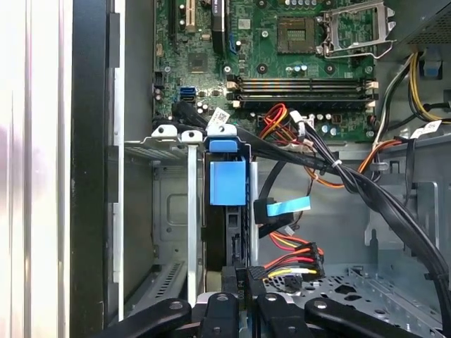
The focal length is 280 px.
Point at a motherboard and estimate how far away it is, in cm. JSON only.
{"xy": [240, 56], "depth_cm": 30.8}
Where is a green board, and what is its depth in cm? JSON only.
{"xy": [251, 20], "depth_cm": 31.2}
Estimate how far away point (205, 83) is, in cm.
30.9
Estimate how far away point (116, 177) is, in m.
0.156
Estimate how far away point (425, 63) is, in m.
0.316
